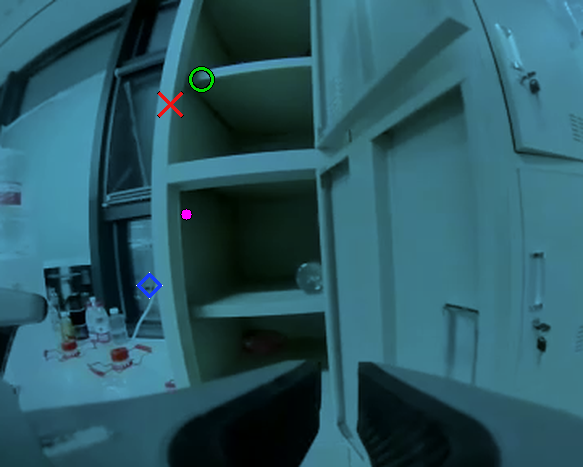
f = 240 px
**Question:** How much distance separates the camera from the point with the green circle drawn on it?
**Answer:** 17.6 in

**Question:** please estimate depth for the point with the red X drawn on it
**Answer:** 15.4 in

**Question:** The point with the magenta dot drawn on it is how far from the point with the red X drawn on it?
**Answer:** 7.9 in

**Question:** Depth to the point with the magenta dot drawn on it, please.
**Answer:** 18.5 in

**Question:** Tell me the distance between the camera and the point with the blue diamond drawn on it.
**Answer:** 55.3 in

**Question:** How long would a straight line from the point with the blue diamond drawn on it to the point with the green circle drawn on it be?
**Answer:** 51.9 in

